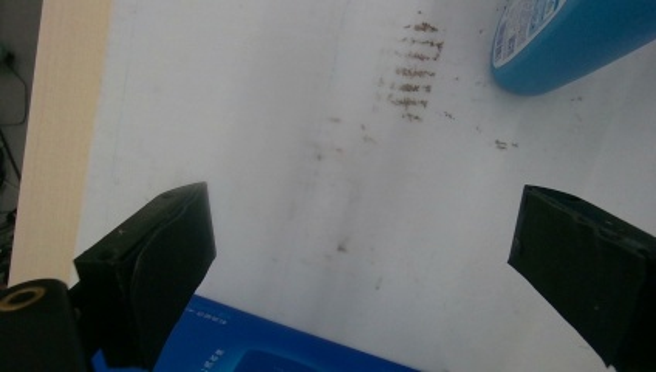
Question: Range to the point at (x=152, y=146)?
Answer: 294 millimetres

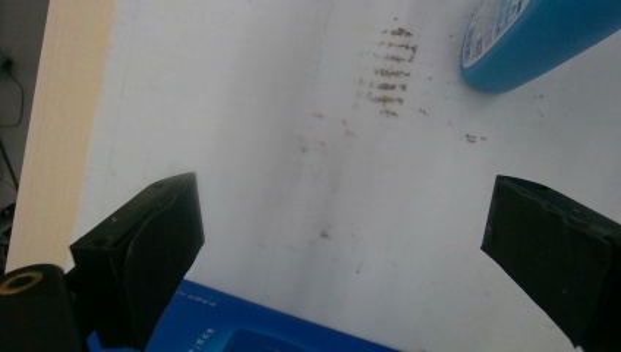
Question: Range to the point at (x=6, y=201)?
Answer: 1126 millimetres

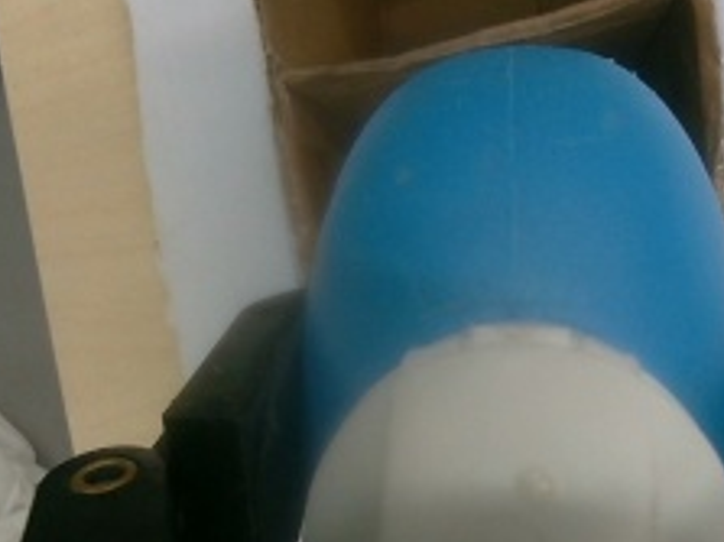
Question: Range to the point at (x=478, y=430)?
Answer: 61 millimetres

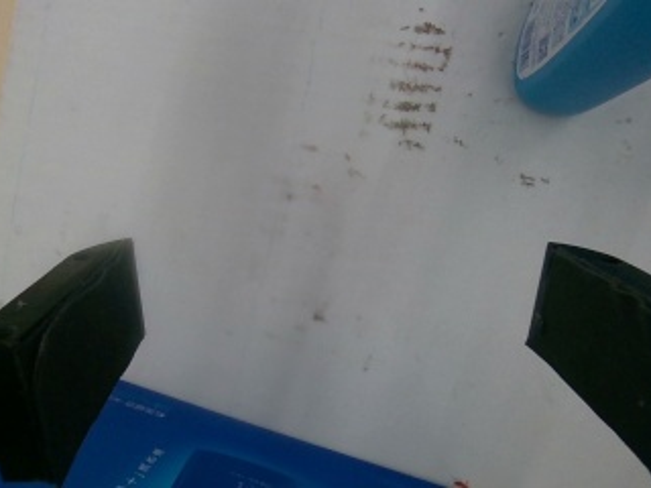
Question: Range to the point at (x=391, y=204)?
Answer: 266 millimetres

